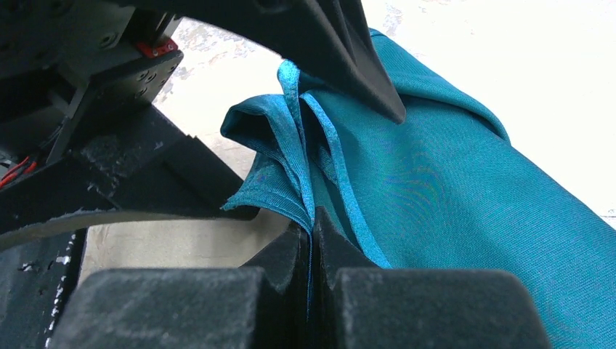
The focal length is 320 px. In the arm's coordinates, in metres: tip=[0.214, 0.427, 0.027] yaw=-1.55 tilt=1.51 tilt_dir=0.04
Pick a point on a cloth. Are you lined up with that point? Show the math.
Cloth: at (439, 200)
Going straight down, the gripper lands at: (310, 212)
Offset right in the picture ≈ 0.058 m
Offset up in the picture ≈ 0.000 m
Picture right, in the arm's axes = (cos(yaw), sin(yaw)) = (cos(-1.55), sin(-1.55)) = (0.021, -1.000)
Picture up, in the arm's axes = (-sin(yaw), cos(yaw)) = (1.000, 0.021)
Move = offset right · picture right + offset up · picture up = 0.058 · (0.021, -1.000) + 0.000 · (1.000, 0.021) = (0.001, -0.058) m
New position = tip + move = (0.214, 0.427) + (0.001, -0.058) = (0.215, 0.369) m
Length of the move = √(0.001² + (-0.058)²) = 0.058 m
Lined up (within 0.02 m)? 0.058 ≥ 0.02, so no
